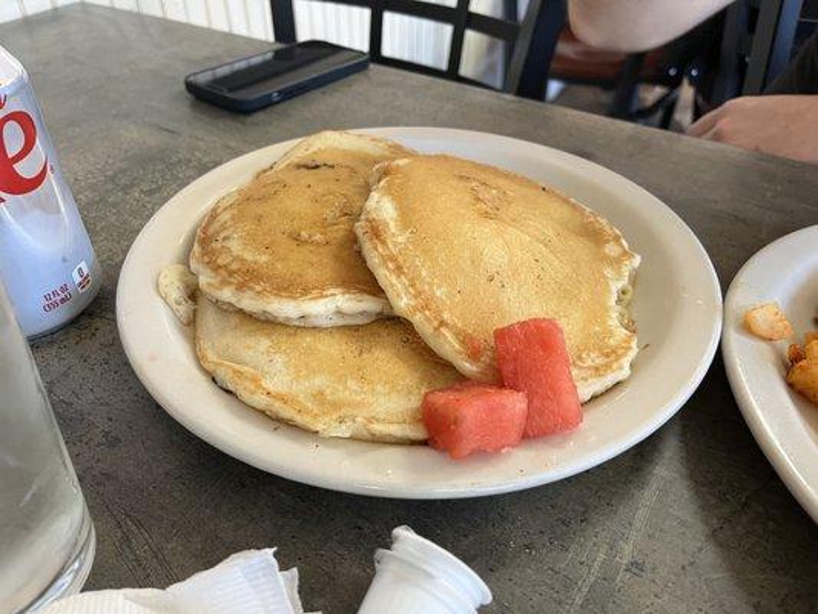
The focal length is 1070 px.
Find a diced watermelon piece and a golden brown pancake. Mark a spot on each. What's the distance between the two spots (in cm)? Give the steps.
Diced watermelon piece: pixel (539, 375), depth ~ 42.4 cm
Golden brown pancake: pixel (498, 266), depth ~ 46.5 cm
Gap in the image plane ~ 4.7 cm
Depth gap = 46.5 - 42.4 = 4.1 cm
Total distance = sqrt(gap in the image plane**2 + depth gap**2) = sqrt(4.7**2 + 4.1**2) = 6.2 cm
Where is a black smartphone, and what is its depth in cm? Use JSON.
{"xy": [275, 74], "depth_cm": 83.0}
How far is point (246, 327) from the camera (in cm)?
46.6
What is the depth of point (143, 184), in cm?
68.4
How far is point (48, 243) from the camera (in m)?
0.482
